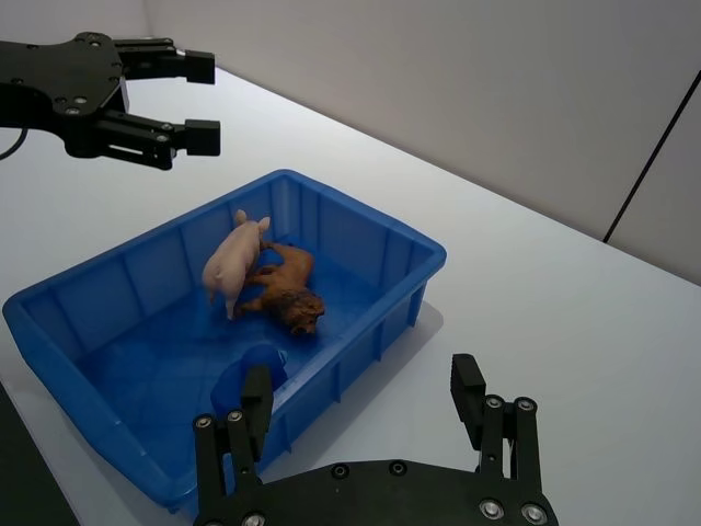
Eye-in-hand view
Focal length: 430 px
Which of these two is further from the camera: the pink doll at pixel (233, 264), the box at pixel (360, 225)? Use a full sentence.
As for the pink doll at pixel (233, 264) and the box at pixel (360, 225), the farther away is the box.

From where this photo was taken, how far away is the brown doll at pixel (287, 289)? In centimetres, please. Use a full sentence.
The z-distance from the camera to the brown doll at pixel (287, 289) is 34.2 cm.

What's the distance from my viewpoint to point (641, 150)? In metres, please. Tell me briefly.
The depth of point (641, 150) is 0.414 m.

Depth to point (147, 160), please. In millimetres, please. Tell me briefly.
Looking through the camera, point (147, 160) is about 225 mm away.

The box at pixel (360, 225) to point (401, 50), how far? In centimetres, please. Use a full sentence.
Measured in 3D, the distance from the box at pixel (360, 225) to point (401, 50) is 30.2 cm.

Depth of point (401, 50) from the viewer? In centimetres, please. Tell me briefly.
Measured from the camera, point (401, 50) is 54.2 cm away.

